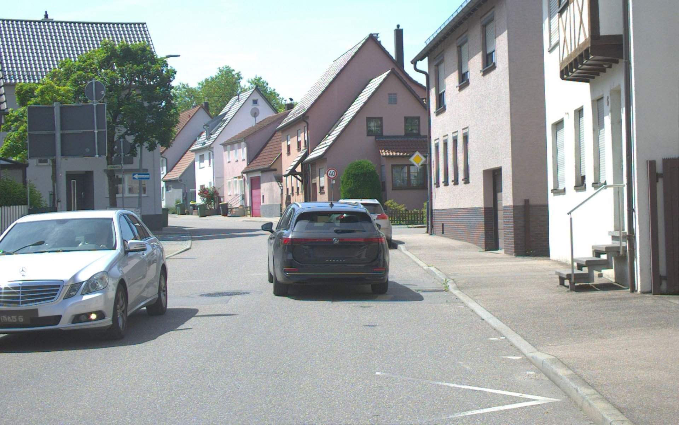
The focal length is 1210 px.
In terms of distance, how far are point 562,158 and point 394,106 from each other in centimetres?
4055

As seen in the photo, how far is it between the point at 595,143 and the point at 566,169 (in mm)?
4145

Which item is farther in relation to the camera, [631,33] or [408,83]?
[408,83]

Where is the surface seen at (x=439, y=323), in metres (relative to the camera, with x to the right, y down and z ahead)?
(1.25, 1.40, 14.87)

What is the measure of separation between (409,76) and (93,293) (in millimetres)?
53592

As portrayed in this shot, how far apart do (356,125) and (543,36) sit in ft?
120

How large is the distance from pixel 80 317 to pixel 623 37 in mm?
8582

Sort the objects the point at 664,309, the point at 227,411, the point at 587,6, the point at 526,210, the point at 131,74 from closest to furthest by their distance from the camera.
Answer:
the point at 227,411, the point at 664,309, the point at 587,6, the point at 526,210, the point at 131,74

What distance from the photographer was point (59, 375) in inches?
433

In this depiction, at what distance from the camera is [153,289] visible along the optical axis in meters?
14.7

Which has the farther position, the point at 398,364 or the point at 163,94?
the point at 163,94

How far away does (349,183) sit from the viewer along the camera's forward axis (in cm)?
6518

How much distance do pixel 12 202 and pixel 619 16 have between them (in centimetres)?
2136

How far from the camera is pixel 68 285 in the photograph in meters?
13.5

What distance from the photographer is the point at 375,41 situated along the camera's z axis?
70.7 metres

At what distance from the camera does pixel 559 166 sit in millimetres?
29016

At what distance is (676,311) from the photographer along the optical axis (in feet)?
47.5

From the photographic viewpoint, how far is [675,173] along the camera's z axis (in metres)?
16.6

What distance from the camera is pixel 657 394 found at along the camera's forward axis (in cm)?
848

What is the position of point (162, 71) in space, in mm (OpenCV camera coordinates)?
(-7328, -5684, 50838)

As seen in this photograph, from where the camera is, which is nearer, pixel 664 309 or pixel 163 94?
pixel 664 309

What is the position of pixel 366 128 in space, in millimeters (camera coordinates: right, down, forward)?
(1558, -4279, 65577)

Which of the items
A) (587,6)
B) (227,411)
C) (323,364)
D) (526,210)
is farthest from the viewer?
(526,210)
